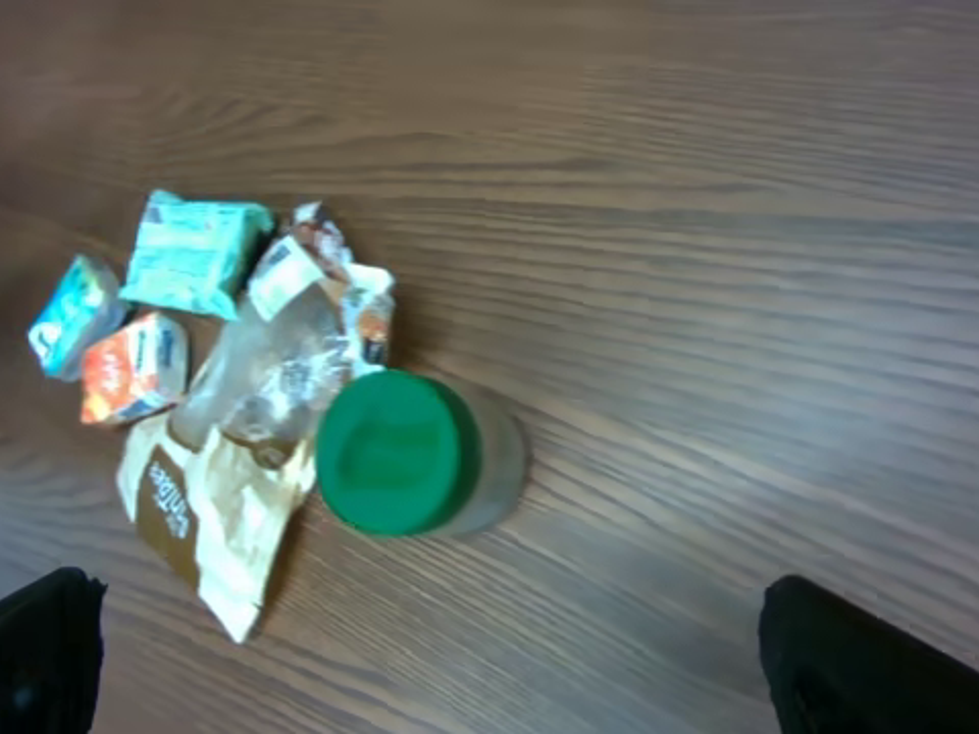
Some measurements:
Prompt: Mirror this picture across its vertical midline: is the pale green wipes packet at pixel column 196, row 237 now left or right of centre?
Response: right

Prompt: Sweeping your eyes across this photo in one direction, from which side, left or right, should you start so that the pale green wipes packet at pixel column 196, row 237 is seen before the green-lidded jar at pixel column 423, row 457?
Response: left

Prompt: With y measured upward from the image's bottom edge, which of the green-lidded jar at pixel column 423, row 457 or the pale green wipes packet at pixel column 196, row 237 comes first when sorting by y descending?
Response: the pale green wipes packet

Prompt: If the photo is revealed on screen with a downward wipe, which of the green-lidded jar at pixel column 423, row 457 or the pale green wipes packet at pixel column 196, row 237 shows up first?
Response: the pale green wipes packet

